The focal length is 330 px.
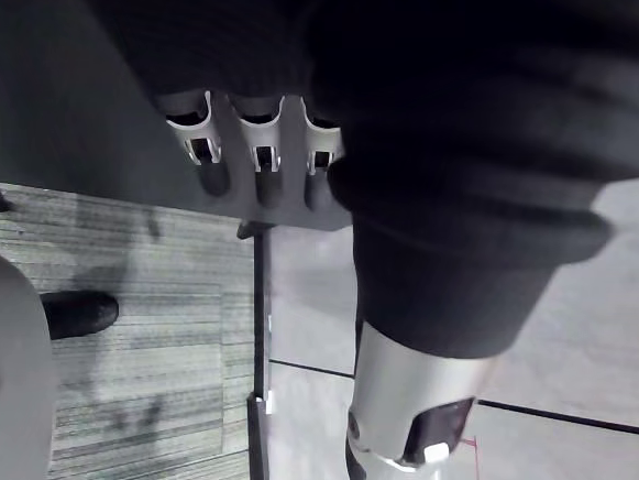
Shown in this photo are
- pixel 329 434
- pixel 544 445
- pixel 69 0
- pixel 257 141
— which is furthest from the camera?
pixel 329 434

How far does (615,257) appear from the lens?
0.226m

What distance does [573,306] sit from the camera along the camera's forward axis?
24.5 centimetres

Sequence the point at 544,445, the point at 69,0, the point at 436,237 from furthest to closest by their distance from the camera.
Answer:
the point at 544,445
the point at 69,0
the point at 436,237

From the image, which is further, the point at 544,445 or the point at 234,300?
the point at 234,300

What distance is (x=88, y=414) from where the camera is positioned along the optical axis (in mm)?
510

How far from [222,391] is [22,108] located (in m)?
0.564

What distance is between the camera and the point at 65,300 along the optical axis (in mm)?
501

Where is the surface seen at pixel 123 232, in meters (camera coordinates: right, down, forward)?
(-0.336, -0.012, 0.582)

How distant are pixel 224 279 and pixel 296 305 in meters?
0.180

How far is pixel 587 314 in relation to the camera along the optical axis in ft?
0.779

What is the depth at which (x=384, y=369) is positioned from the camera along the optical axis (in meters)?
0.074

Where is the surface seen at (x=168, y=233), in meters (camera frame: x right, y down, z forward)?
(-0.279, -0.011, 0.624)

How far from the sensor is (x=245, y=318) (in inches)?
26.85

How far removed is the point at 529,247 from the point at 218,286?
0.662 meters

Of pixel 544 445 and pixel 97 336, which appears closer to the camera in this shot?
pixel 544 445

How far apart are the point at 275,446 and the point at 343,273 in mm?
381

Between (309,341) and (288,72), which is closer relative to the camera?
(288,72)

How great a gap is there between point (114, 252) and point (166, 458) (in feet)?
1.182

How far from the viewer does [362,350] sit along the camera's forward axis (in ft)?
0.268

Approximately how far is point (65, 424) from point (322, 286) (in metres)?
0.431

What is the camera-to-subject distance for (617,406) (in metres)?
0.218

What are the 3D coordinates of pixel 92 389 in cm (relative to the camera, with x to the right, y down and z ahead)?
(-35.2, 23.2, 51.9)
